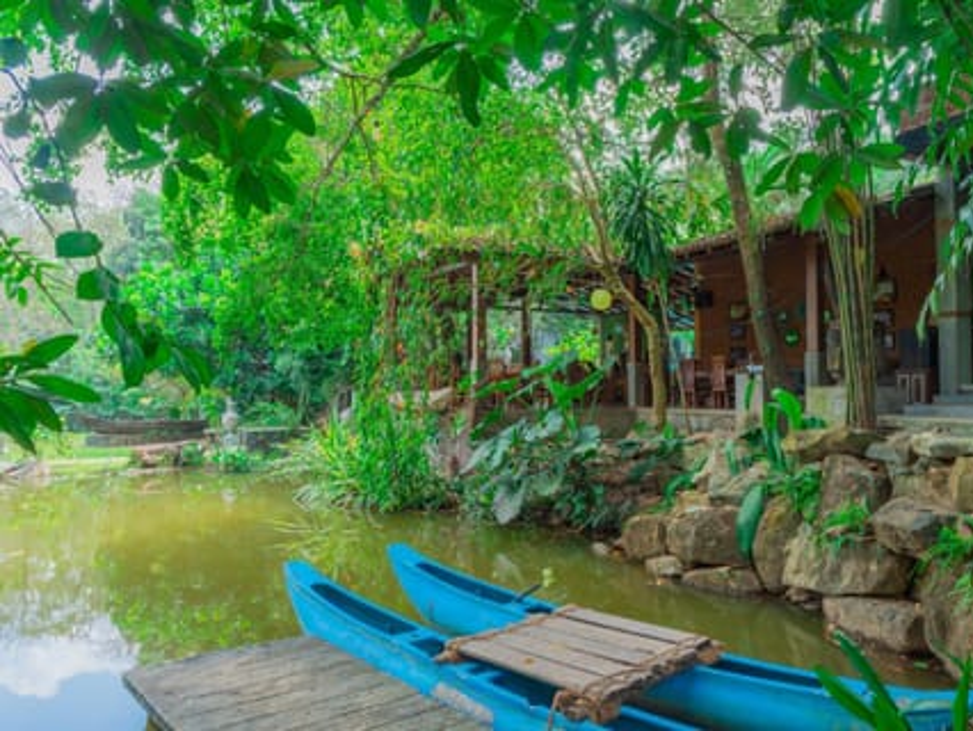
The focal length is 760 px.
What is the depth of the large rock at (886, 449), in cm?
555.5
